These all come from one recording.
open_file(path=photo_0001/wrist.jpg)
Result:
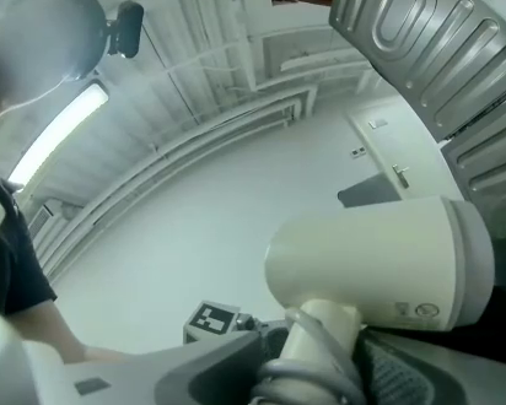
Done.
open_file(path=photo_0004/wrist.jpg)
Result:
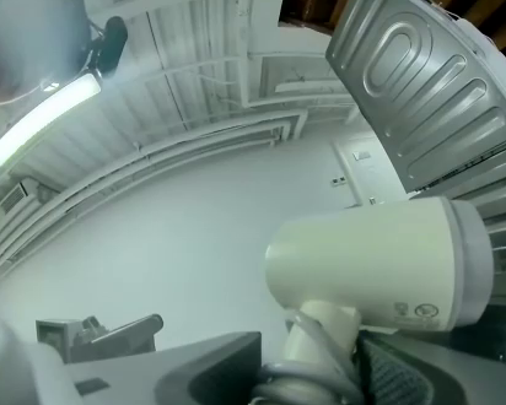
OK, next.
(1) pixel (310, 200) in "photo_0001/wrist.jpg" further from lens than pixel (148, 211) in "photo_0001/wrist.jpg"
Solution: No
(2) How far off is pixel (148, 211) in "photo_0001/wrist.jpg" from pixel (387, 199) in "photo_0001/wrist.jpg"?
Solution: 9.1ft
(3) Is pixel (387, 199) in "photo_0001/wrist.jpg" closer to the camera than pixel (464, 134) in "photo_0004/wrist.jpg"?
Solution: No
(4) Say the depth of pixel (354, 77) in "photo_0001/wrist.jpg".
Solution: 7.0ft
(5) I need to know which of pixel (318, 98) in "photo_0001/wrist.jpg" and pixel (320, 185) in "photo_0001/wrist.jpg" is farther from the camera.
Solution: Pixel (318, 98) in "photo_0001/wrist.jpg"
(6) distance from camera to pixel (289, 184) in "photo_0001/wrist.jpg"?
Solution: 6.8ft
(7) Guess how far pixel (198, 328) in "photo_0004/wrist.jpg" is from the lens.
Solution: 5.5ft
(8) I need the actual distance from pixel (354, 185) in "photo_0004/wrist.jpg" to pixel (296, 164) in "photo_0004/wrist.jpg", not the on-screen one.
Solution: 2.6ft
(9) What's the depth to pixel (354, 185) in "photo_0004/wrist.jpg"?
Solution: 7.1ft
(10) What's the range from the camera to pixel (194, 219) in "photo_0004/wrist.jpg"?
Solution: 6.8ft
